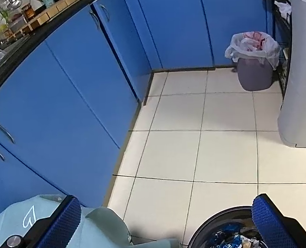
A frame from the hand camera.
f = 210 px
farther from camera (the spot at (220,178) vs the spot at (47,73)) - the spot at (220,178)
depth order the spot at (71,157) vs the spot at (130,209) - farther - the spot at (130,209)
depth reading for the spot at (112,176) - 105.8 centimeters
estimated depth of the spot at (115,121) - 106.2 centimeters
